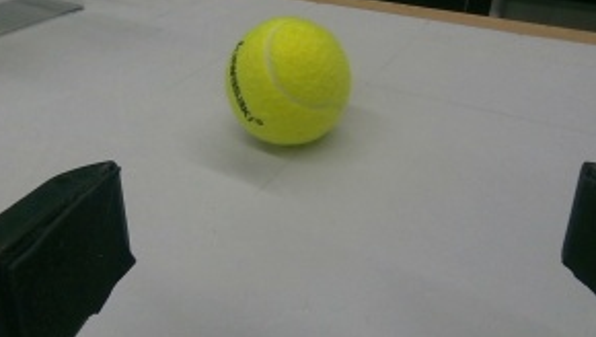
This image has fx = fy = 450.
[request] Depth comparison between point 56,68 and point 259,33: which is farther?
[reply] Point 56,68
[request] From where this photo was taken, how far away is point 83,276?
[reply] 2.9 in
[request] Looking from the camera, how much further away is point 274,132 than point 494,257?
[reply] 1.6 in
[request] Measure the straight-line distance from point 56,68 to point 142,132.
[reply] 5.2 in
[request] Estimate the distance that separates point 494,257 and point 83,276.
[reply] 6.3 in
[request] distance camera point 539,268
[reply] 7.0 in
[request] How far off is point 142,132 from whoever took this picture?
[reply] 10.4 in
